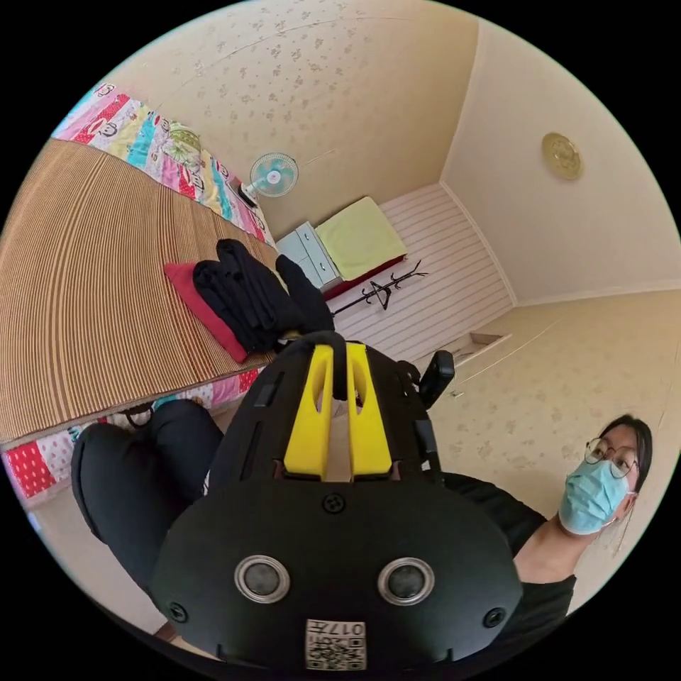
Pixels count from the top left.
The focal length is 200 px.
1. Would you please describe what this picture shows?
A fisheye view of a bedroom shows a black gripper with yellow jaws in front of a bed with a striped mat and folded dark clothes, with a fan, a small drawer unit and a person in a face mask also in view.
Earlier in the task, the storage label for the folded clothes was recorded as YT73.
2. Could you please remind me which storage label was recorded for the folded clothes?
The storage label recorded for the folded clothes was YT73.
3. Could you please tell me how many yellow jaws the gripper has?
The gripper has two yellow jaws.
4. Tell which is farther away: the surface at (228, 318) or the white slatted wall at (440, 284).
the white slatted wall at (440, 284)
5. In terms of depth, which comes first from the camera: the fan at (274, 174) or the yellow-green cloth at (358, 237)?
the fan
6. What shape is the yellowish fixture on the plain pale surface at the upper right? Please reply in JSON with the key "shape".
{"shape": "round"}
